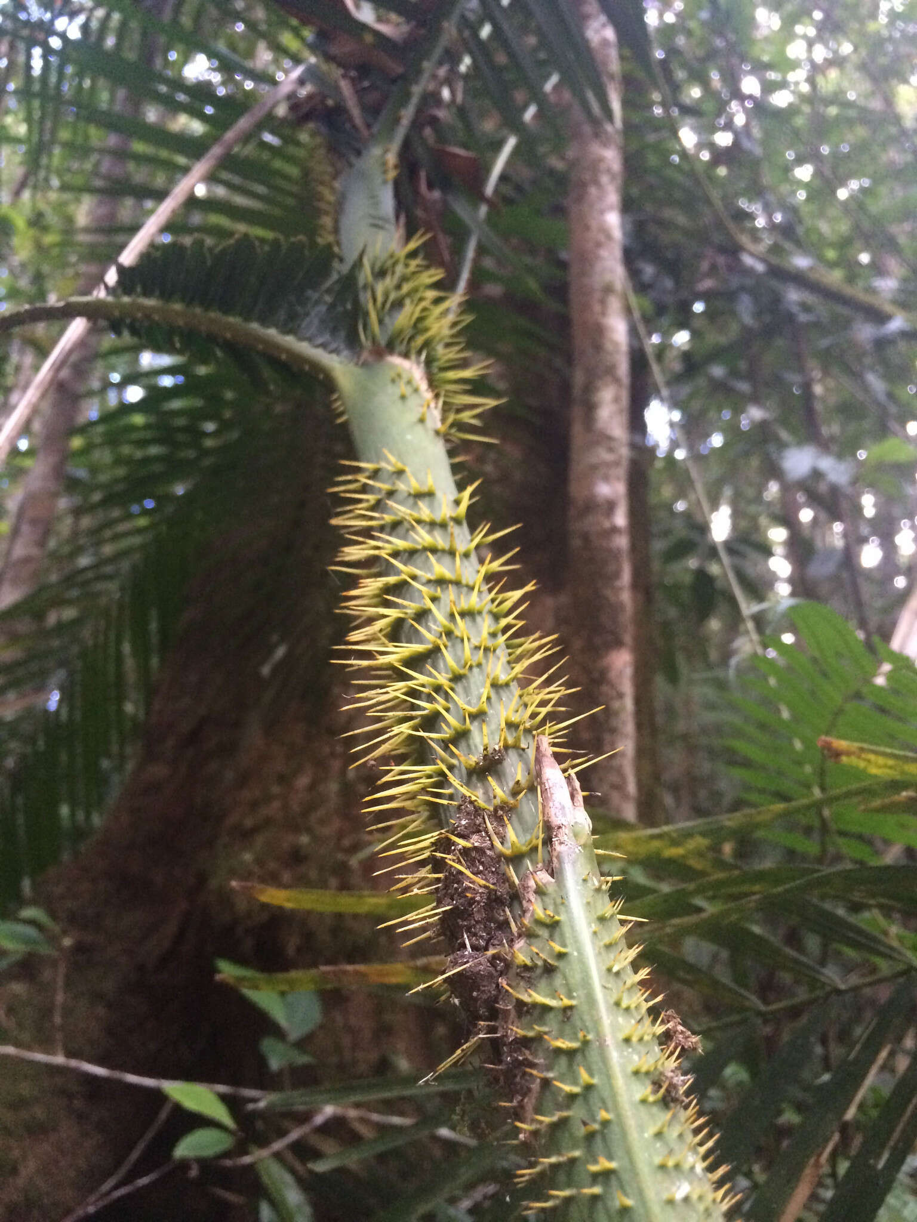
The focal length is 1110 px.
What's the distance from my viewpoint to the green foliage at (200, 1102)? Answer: 106.5 cm
